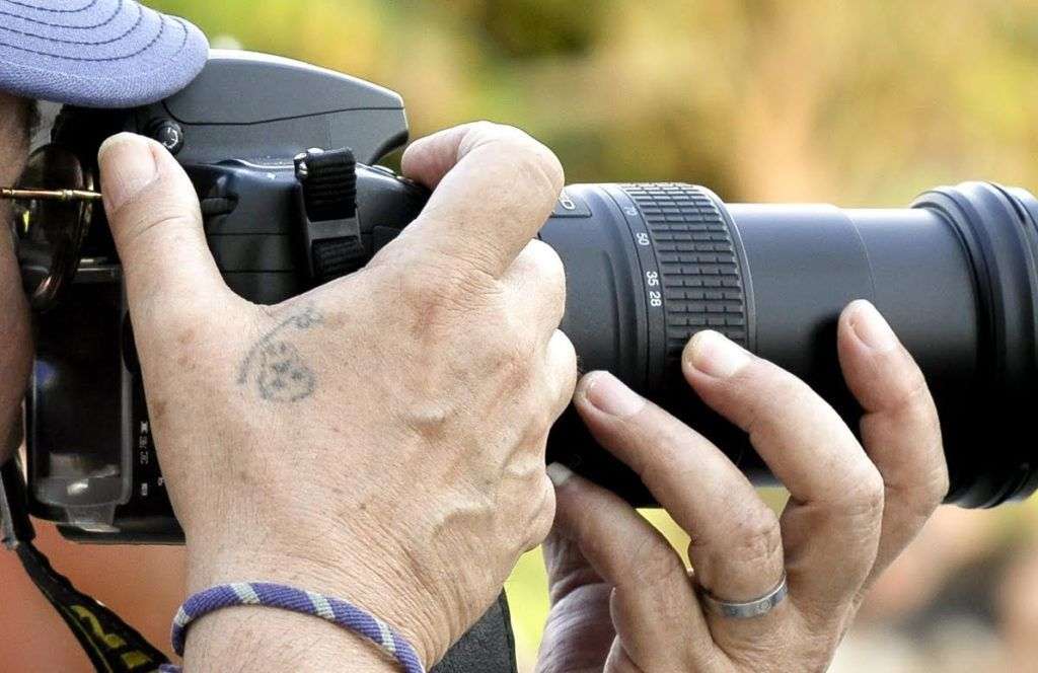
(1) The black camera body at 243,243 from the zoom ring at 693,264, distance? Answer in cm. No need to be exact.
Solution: approximately 13cm
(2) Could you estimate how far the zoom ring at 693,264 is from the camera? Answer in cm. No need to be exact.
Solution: approximately 60cm
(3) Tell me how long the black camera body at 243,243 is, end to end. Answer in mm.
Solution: approximately 130mm
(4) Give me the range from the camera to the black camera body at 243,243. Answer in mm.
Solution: approximately 537mm
